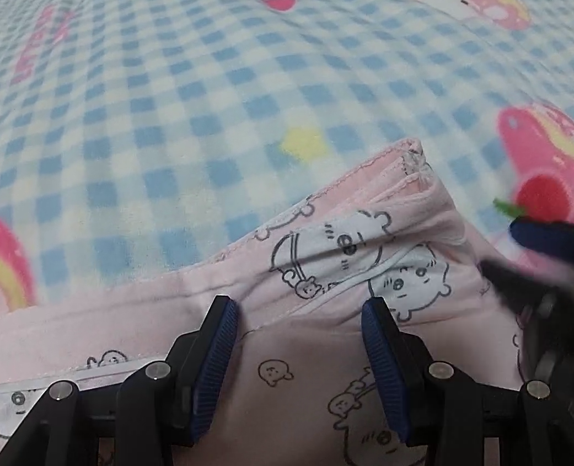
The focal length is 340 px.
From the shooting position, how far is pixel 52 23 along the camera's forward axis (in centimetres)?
24.1

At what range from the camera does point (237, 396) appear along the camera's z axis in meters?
0.09

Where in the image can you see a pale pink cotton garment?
(305, 383)

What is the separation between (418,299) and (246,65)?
0.16 meters

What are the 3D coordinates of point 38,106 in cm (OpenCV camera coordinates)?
(-16.4, -8.0, 16.8)

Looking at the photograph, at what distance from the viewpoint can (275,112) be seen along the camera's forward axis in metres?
0.17

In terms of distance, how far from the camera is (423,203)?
117 millimetres

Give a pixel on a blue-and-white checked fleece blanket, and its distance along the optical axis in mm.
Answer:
(205, 74), 184 mm

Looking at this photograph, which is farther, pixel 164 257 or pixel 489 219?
pixel 489 219

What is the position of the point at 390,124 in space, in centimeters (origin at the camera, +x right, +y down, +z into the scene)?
(5.5, -5.8, 17.0)

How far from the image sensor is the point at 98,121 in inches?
6.29

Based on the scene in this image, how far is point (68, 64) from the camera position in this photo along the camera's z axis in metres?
0.20

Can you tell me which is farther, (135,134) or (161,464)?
(135,134)

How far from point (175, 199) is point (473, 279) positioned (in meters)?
0.13

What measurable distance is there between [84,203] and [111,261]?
0.04m

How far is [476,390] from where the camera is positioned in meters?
0.07

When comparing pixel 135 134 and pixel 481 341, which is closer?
pixel 481 341

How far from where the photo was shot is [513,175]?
155mm

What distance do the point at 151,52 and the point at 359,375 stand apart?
0.753 feet
